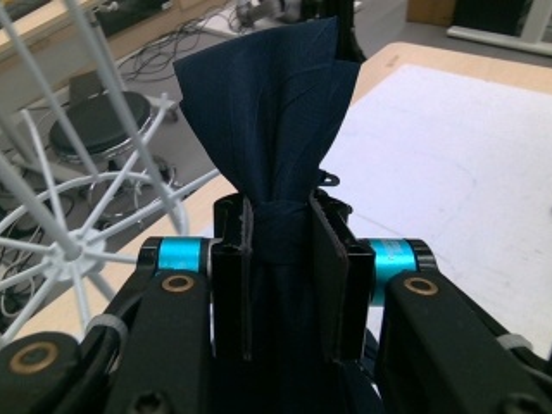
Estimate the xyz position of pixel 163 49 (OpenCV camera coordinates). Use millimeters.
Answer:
(-761, -1061, 2447)

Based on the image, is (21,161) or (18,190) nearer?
(18,190)

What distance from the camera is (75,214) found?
4.668 feet

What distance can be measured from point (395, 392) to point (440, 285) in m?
0.022

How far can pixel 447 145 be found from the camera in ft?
1.576

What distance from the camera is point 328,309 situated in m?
0.080

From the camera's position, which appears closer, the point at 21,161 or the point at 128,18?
the point at 21,161

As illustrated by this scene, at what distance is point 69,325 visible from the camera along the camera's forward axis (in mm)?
366

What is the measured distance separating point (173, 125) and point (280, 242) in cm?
182.9

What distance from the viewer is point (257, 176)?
0.087 meters

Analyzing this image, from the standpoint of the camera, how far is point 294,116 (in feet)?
0.291

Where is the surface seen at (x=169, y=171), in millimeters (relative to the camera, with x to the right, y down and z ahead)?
(-442, -147, 1520)

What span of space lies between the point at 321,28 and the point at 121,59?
2.716 meters

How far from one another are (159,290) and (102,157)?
41.96 inches

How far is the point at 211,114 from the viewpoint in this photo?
9.1 centimetres

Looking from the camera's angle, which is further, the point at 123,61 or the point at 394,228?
the point at 123,61

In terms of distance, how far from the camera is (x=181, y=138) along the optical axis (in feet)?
5.600
